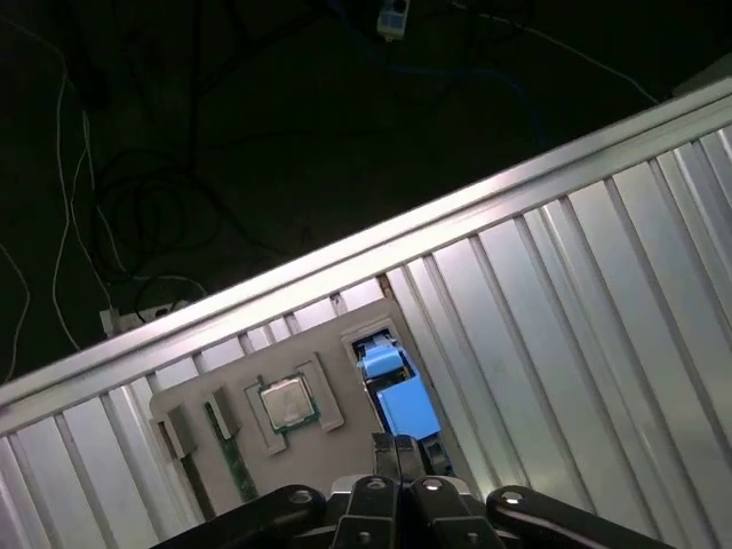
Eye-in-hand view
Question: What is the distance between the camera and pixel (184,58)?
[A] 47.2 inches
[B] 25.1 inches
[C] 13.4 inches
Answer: A

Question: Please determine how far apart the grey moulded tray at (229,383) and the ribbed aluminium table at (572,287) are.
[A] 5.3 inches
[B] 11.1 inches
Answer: B

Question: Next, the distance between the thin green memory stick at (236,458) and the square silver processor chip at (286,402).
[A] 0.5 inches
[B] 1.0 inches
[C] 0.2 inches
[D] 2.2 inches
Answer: D

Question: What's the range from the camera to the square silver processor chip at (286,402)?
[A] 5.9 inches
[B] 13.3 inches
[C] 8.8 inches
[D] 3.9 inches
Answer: B

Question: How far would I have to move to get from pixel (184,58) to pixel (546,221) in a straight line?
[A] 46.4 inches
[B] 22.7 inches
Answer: A

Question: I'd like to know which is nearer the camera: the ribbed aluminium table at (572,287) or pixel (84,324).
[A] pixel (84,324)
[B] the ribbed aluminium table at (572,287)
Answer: B

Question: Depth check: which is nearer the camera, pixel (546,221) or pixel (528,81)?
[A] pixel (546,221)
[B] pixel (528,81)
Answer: A

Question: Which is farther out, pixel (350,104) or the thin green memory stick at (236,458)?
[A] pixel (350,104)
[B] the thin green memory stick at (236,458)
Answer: A

